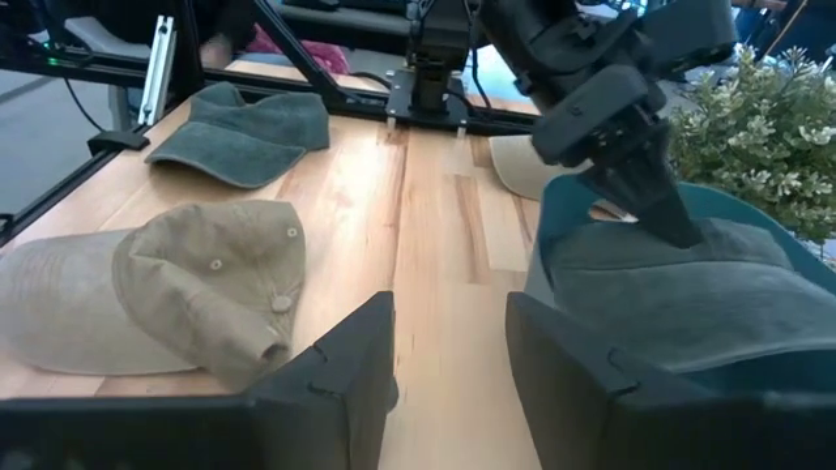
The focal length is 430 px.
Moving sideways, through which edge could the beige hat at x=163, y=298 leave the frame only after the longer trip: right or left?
right
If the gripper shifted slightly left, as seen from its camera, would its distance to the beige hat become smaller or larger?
smaller
